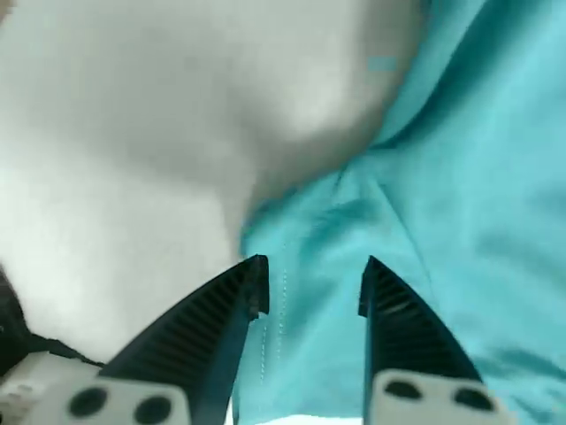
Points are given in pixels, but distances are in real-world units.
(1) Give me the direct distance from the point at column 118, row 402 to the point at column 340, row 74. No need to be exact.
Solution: The 3D distance between the point at column 118, row 402 and the point at column 340, row 74 comes to 10 cm.
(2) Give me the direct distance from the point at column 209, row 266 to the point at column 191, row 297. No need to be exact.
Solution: The 3D distance between the point at column 209, row 266 and the point at column 191, row 297 comes to 4 cm.
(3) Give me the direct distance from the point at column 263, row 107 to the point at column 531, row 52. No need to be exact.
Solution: The 3D distance between the point at column 263, row 107 and the point at column 531, row 52 comes to 8 cm.
